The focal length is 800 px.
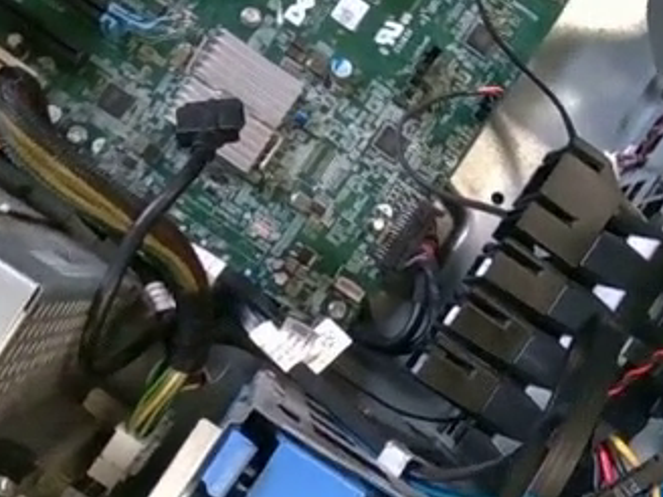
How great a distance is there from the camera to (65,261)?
259 millimetres

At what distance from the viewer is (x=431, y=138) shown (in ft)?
1.163

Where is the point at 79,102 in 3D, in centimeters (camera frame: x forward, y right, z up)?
(34.2, -10.7, 6.2)

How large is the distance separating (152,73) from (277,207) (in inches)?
3.04

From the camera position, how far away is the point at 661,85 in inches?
14.35

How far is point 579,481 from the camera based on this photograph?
0.185 meters

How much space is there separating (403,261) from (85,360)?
0.143m

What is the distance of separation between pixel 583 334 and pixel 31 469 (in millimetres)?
165

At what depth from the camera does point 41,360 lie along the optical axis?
0.240m

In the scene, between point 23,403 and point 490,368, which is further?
point 490,368

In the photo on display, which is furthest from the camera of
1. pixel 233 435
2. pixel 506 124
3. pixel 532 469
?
pixel 506 124

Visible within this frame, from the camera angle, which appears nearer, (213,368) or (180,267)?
(180,267)

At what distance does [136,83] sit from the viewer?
0.344 m

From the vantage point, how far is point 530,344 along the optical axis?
27.4 cm

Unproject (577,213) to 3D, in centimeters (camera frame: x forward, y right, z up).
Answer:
(27.9, 8.4, 1.2)

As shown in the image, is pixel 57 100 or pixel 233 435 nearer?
pixel 233 435

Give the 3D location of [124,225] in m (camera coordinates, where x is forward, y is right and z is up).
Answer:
(0.263, -0.068, 0.007)

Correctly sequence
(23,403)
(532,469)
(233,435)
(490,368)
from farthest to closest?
(490,368), (23,403), (233,435), (532,469)

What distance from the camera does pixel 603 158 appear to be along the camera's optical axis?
281mm

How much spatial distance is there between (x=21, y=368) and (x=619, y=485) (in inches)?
6.38

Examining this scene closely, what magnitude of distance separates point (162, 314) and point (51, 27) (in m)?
0.127

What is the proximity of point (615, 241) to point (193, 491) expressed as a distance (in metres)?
0.166

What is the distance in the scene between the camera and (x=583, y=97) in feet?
1.218
